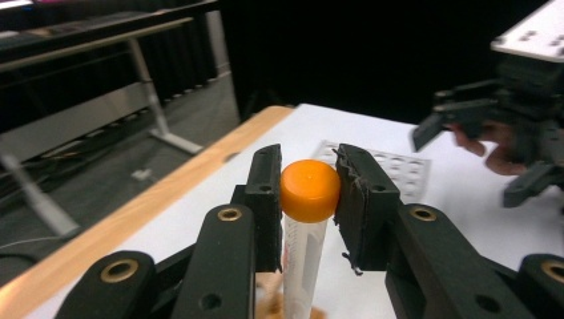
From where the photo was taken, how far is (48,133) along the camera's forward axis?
4.621 feet

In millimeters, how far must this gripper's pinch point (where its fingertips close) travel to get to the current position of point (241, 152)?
506

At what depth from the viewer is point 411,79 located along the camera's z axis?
38.49 inches

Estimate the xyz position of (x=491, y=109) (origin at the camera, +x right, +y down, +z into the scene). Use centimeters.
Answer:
(20.0, -4.8, 27.4)

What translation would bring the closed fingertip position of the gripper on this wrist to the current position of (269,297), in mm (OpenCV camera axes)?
(-20, 106, 125)

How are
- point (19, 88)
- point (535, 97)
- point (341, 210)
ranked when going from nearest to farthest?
point (341, 210), point (535, 97), point (19, 88)

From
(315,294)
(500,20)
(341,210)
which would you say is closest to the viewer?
(341,210)

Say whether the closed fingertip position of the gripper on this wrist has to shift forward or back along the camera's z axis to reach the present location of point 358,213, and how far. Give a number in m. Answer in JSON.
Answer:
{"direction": "back", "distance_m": 0.034}

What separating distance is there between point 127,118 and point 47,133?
2.671ft

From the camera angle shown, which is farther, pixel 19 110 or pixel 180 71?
pixel 180 71

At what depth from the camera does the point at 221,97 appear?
7.876 ft

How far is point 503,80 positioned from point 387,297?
24.9cm

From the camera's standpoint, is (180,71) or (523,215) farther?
(180,71)

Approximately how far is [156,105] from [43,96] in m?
0.598

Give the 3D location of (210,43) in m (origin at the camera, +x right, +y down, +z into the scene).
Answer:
(-0.628, -1.031, 2.540)

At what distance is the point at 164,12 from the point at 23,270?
118.3cm

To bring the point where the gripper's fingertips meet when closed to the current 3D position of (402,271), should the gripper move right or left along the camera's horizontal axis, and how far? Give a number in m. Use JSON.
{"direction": "right", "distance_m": 0.021}

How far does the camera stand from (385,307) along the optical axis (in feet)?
1.005

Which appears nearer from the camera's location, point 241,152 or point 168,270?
point 168,270

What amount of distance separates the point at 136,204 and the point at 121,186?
1201 mm

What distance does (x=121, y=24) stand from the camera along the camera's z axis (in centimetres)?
106.2

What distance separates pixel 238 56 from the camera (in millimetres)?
1498

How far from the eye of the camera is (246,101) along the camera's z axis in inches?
65.53

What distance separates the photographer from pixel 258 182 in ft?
0.263

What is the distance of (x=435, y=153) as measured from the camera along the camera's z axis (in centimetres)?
51.9

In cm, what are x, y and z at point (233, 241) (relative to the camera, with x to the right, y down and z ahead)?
(-1.0, 1.7, 6.0)

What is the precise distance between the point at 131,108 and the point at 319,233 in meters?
1.865
